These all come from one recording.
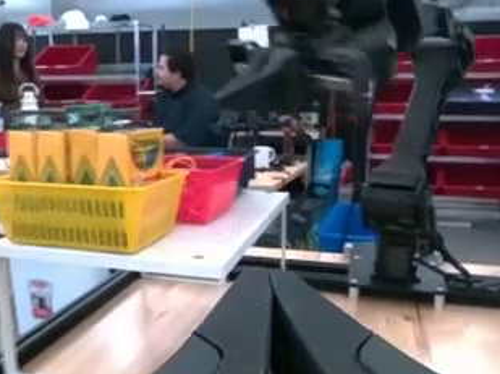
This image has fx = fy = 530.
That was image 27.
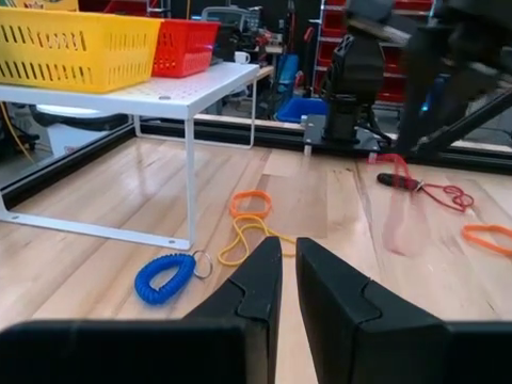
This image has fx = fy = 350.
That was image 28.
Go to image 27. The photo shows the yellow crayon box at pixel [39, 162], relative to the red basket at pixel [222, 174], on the left.
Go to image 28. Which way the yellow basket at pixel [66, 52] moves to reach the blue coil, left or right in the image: right.
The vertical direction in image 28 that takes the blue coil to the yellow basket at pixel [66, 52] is up.
